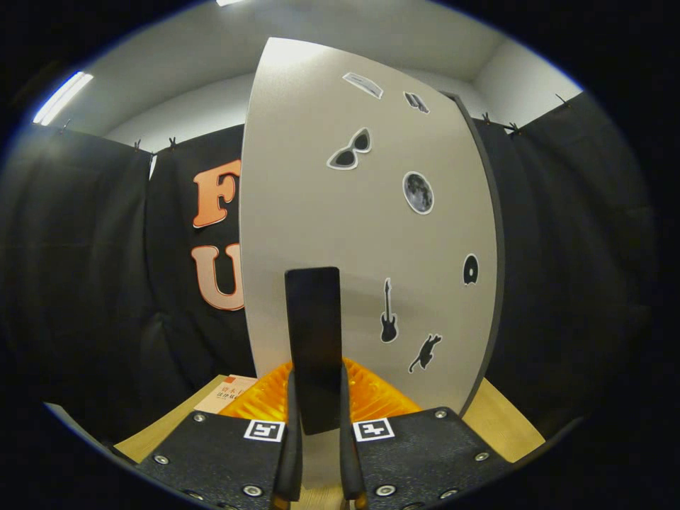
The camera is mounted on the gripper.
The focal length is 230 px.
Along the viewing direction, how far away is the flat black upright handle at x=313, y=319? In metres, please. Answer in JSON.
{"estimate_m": 0.145}

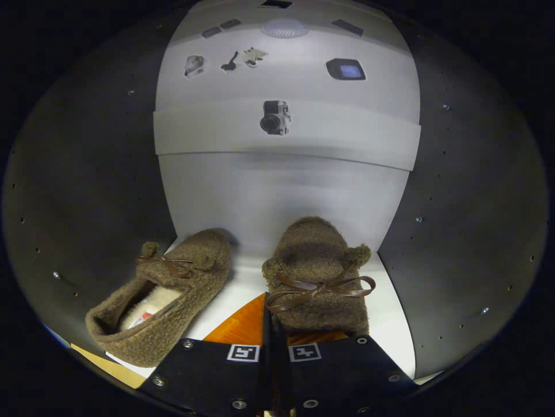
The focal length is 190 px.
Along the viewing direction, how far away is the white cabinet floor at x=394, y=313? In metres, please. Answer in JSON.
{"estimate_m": 0.162}

